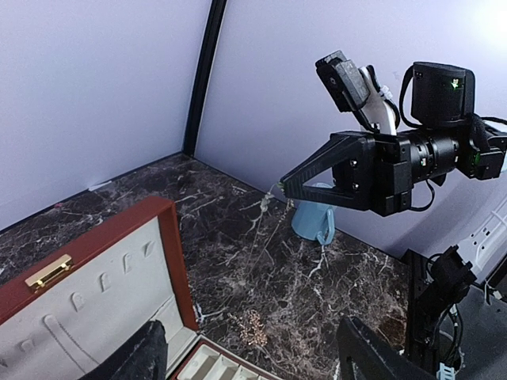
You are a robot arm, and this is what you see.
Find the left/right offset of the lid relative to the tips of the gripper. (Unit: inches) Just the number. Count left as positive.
5.0
